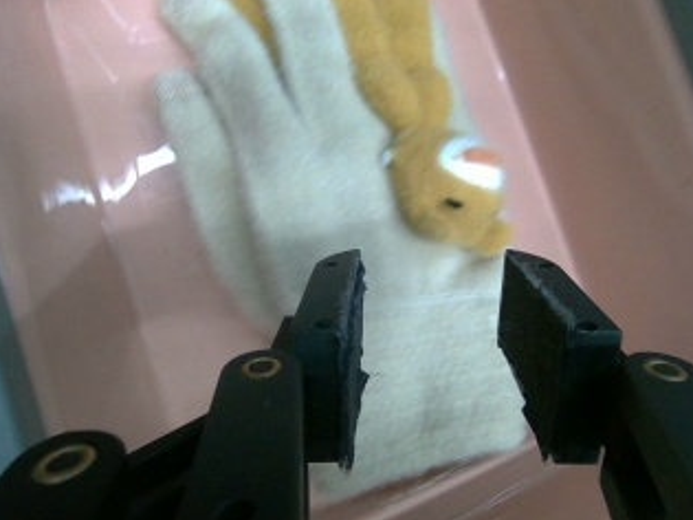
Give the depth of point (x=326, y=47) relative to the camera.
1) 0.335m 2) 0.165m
2

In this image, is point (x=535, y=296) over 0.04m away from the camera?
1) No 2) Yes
2

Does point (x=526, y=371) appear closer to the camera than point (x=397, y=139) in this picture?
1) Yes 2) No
1

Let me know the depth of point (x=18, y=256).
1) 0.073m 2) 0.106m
2

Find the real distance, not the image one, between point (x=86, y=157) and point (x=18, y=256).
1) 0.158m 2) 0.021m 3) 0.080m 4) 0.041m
3

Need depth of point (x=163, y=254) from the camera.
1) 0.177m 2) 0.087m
1

